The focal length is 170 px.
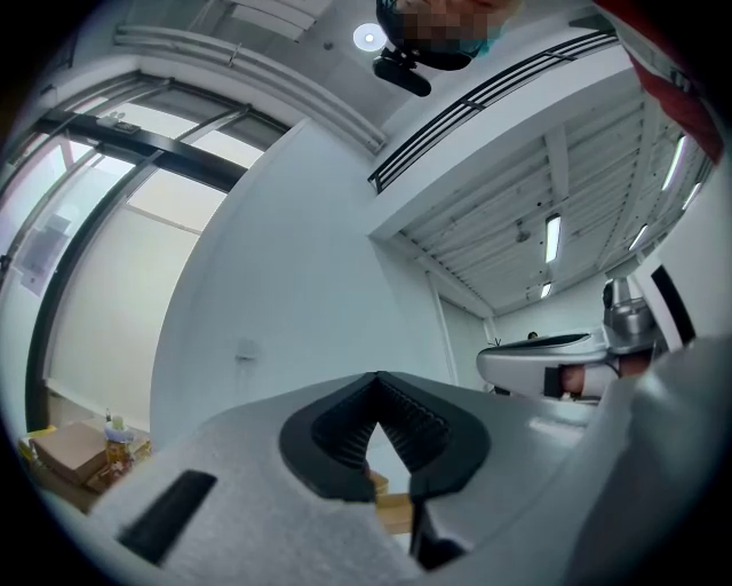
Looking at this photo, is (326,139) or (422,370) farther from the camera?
(326,139)

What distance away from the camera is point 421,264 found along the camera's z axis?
2193 mm

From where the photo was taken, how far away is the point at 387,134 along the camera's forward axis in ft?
7.88

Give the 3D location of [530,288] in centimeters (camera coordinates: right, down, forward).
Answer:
(415.8, -2.3, 352.8)

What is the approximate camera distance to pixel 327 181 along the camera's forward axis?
1507 millimetres

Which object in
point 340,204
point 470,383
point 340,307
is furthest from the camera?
point 470,383

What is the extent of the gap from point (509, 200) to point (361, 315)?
2.02 metres

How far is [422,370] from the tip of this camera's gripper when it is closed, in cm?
150.7

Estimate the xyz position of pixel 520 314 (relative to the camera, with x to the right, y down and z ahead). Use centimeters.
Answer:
(443.3, 72.1, 409.1)

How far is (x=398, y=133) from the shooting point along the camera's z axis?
2.36 metres

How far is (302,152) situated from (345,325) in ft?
5.77

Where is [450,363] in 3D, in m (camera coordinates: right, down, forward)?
(0.898, 0.838, 1.761)

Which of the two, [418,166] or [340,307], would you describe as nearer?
[340,307]

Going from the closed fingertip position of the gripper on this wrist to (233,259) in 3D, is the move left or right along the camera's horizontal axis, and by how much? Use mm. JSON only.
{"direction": "left", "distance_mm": 672}

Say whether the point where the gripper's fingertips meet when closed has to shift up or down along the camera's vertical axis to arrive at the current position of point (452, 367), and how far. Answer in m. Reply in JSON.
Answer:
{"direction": "down", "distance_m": 0.832}

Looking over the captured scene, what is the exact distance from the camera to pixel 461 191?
1446 millimetres

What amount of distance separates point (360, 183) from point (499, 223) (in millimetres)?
1844

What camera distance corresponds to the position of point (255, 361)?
2.024 feet

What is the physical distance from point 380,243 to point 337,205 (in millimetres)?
555

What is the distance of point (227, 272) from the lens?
0.65m

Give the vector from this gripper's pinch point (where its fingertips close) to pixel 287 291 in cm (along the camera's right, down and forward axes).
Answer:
(-44.7, -4.6, 73.7)

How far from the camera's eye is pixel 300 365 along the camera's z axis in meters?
0.75

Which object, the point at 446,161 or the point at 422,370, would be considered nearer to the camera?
the point at 446,161

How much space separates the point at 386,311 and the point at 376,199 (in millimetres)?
1123

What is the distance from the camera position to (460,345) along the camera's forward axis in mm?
2674

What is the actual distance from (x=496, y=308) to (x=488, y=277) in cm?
250.2

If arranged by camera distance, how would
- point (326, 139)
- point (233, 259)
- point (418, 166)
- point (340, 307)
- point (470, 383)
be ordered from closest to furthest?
1. point (233, 259)
2. point (340, 307)
3. point (418, 166)
4. point (326, 139)
5. point (470, 383)
